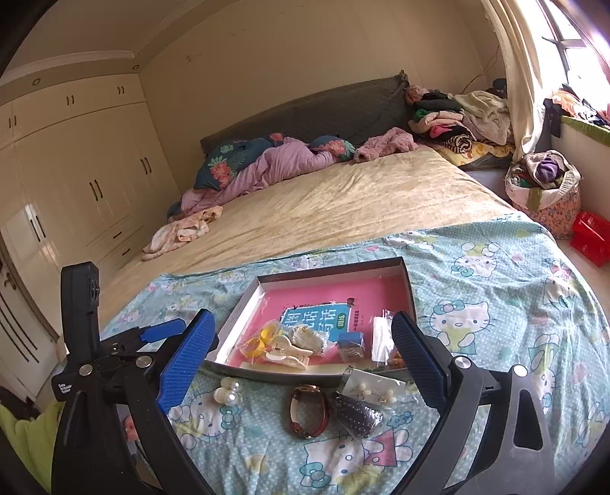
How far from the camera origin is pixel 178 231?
3.692ft

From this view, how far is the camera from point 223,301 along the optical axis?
49.8 centimetres

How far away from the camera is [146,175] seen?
7.334ft

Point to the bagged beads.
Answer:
[397, 360]

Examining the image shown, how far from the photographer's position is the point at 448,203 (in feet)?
1.917

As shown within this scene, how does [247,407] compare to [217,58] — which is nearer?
[247,407]

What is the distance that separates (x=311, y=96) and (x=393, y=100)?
0.752m

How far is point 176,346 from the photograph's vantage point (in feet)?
0.263

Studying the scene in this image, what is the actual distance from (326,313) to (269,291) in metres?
0.158

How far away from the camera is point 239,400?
0.275 meters

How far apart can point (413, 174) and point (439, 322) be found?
2.610 ft

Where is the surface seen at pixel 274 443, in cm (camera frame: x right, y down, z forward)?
(-3.4, 23.5, 21.1)

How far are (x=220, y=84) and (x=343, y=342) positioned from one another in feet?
9.061

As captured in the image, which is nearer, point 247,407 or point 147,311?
point 247,407

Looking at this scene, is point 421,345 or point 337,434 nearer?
point 421,345

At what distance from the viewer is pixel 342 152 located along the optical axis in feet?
4.869

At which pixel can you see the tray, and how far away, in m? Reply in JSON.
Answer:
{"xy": [244, 305], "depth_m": 0.438}

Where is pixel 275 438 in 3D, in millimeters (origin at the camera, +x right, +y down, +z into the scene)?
(-33, 231, 218)

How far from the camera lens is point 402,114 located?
163.2cm
